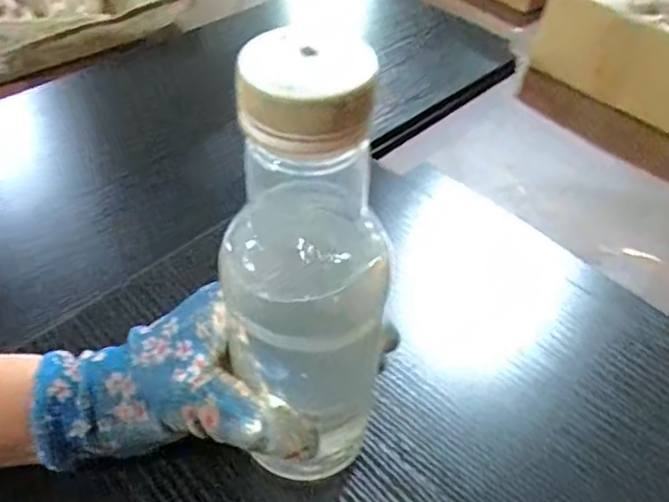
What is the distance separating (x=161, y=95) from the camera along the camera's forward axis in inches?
39.16

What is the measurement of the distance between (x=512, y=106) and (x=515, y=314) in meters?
0.421

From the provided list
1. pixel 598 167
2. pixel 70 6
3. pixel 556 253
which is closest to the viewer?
pixel 556 253

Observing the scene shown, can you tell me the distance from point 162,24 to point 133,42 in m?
0.047

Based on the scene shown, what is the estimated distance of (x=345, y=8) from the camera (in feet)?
3.436

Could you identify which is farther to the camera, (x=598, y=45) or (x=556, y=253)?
(x=598, y=45)

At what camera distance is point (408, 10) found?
1075mm

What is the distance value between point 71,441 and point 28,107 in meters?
0.625

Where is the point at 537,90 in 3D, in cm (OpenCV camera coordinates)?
(26.1, -20.5, 79.7)

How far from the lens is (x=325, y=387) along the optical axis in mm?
254

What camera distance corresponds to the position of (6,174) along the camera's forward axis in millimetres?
887

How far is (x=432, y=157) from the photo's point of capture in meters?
0.699

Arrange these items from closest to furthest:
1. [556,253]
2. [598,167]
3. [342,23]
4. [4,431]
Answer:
[4,431], [556,253], [598,167], [342,23]

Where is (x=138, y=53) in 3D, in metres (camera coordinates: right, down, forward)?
(-0.280, -0.282, 0.888)

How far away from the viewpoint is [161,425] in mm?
258

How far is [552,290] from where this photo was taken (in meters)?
0.453

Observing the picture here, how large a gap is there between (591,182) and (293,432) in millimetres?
586

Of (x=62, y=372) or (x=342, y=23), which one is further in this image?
(x=342, y=23)

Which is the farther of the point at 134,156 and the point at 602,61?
the point at 134,156

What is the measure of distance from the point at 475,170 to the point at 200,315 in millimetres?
487

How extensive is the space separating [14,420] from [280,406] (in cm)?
12.0

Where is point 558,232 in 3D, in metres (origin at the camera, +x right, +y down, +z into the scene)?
(0.231, -0.019, 0.640)

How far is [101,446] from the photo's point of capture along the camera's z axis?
0.278m
